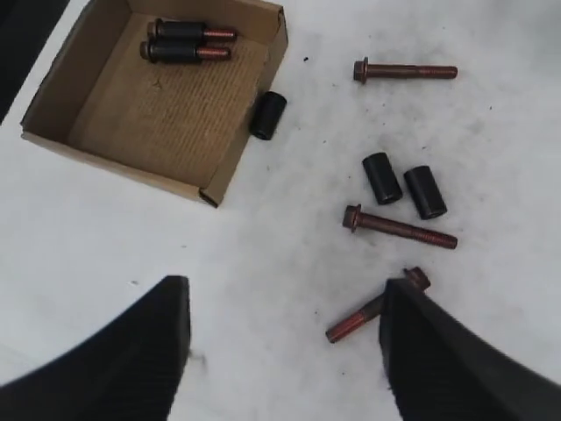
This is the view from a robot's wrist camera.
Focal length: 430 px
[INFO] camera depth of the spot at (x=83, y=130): 359 mm.
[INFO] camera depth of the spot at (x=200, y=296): 306 mm.
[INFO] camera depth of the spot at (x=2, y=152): 367 mm.
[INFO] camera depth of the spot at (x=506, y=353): 266 mm.
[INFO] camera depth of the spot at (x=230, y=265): 309 mm.
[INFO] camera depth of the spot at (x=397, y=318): 104 mm.
